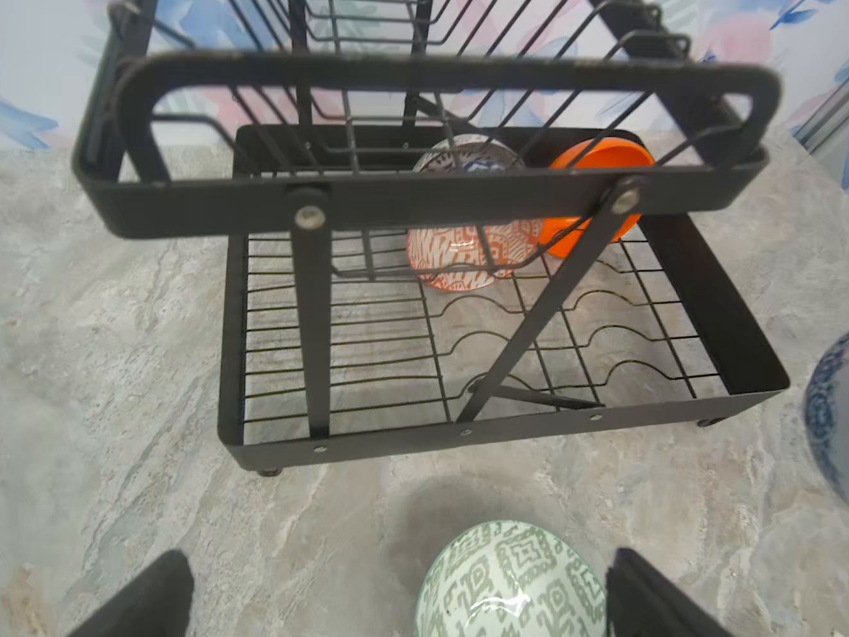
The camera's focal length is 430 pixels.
Q: What lateral and vertical jog brings the TCP onto the line toward the patterned green bowl at (x=513, y=609), in millimeters?
A: 74 mm right and 197 mm down.
